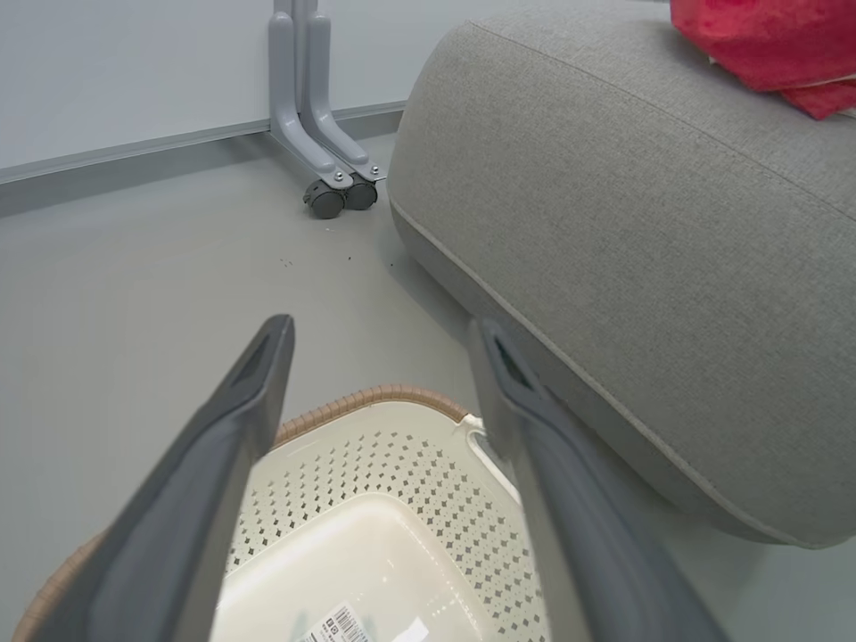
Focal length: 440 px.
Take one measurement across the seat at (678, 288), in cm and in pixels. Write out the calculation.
Real span ≈ 31.1 cm
Edge pixels: (603, 437), (776, 99)
Span in the image = √((776 − 603)² + (437 − 99)²) = 380 px
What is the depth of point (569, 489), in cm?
6.5
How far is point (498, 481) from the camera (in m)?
0.30
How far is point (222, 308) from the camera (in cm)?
54.7
